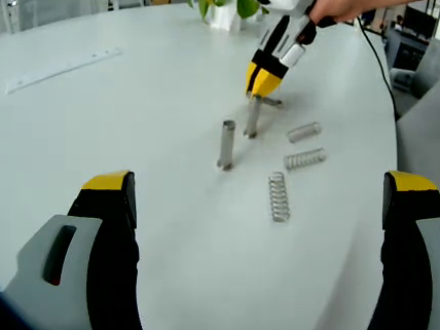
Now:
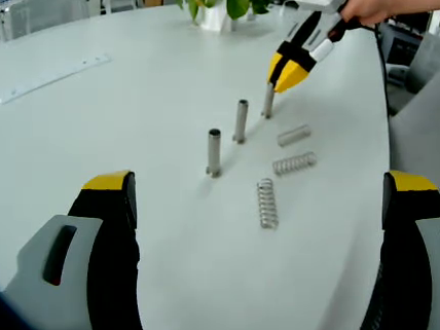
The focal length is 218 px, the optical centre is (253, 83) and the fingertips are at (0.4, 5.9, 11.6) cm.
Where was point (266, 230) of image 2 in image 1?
[277, 224]
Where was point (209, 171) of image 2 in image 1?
[220, 164]
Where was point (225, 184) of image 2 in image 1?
[236, 178]
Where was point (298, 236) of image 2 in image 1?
[308, 231]
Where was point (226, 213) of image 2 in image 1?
[237, 206]
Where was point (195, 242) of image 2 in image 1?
[204, 235]
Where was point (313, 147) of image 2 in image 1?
[323, 144]
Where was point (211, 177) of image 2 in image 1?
[222, 170]
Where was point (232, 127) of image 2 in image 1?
[244, 122]
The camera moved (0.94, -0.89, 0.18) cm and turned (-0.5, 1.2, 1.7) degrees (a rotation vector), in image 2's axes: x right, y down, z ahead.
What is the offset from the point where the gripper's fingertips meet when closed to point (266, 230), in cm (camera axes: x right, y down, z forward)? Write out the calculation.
Same point in image 1: (277, 224)
Lens distortion: too large to triangulate
Estimated depth ≈ 16.3 cm
Right of the camera ≈ 1.1 cm
Down from the camera ≈ 13.3 cm
From the fingertips = (right, down, depth) - fingertips = (1.1, 13.3, 16.3) - (0.4, 5.9, 11.6) = (0.7, 7.4, 4.7) cm
If I closed now, would that point be between the fingertips? no
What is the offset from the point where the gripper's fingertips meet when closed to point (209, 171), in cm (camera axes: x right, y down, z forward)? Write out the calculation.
Same point in image 1: (220, 164)
Lens distortion: small
Corrected for the turn = (220, 164) rotated by (0.5, -1.2, -1.7) degrees = (218, 163)
Disparity in x = 218 - 209 = 9 px, too small to triangulate
Estimated depth ≈ 21.2 cm
Right of the camera ≈ -4.7 cm
Down from the camera ≈ 9.2 cm
From the fingertips = (right, down, depth) - fingertips = (-4.7, 9.2, 21.2) - (0.4, 5.9, 11.6) = (-5.1, 3.3, 9.6) cm
If I closed now, would that point be between the fingertips? no
